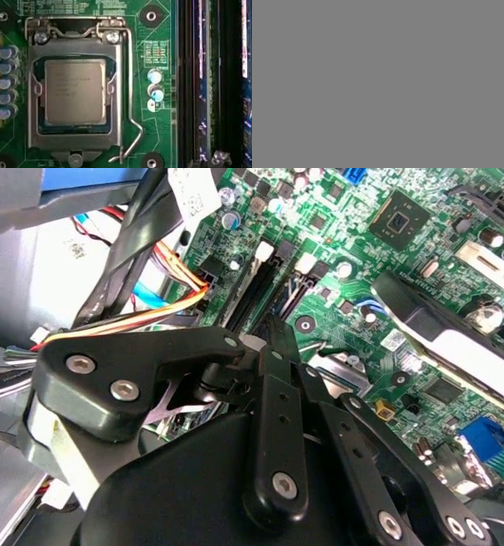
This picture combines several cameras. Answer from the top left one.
<question>Determine the physical width of the square silver processor at (76, 93). Use centimetres. Reply in plain English.</question>
<answer>Somewhere near 3.0 cm.</answer>
<question>At what distance from the camera does the square silver processor at (76, 93) appear in centimetres? Reply in plain English.</question>
<answer>It's roughly 18.6 cm from the lens.</answer>
